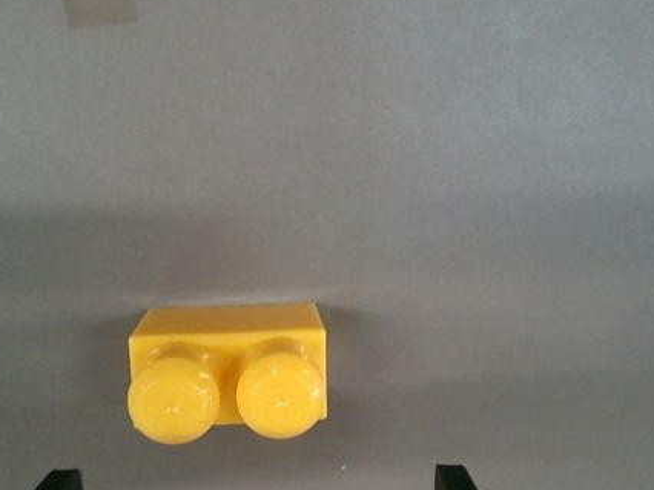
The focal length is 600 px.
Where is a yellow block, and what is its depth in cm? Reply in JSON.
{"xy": [211, 366], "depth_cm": 18.4}
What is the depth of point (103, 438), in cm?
22.6
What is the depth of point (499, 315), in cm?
23.3
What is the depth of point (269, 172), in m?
0.22
